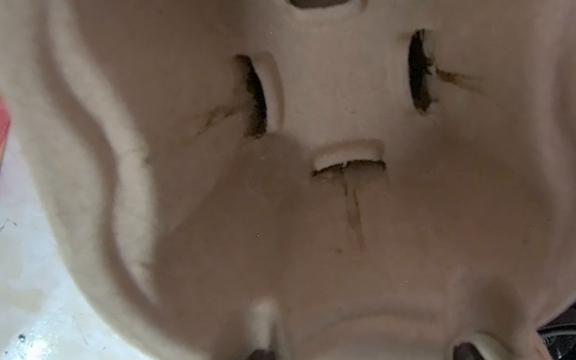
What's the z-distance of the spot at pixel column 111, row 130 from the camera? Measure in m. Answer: 0.079 meters.
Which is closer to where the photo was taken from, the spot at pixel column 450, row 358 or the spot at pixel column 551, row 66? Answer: The spot at pixel column 551, row 66.
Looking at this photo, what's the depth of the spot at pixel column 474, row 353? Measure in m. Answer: 0.084 meters.
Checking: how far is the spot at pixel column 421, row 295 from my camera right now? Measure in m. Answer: 0.086 meters.
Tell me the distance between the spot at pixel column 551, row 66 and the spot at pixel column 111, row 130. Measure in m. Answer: 0.078 meters.
